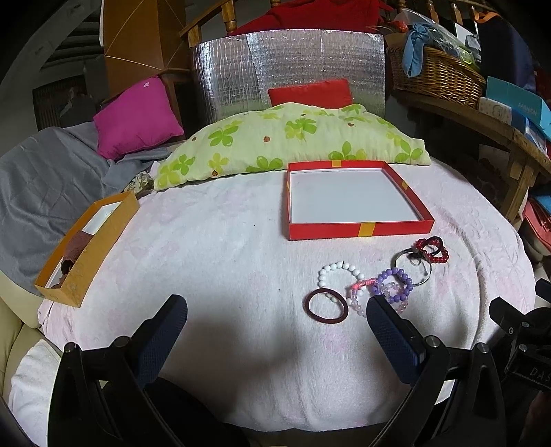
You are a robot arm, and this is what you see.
A string stretched from the point at <365, 98> to the point at <310, 184> would measure 834 millimetres.
The camera depth at the point at <310, 184> is 472 millimetres.
The distance of the point at <125, 222> from the point at <214, 174> is about 288 millimetres.
The depth gap between the point at <332, 209> and the farther point at <125, 222> is 78 millimetres.
Looking at the point at <214, 174> and the point at <175, 305>, the camera sits closer to the point at <175, 305>.
Between the point at <365, 98> and the point at <419, 181>, the nearer to the camera turns out to be the point at <419, 181>.
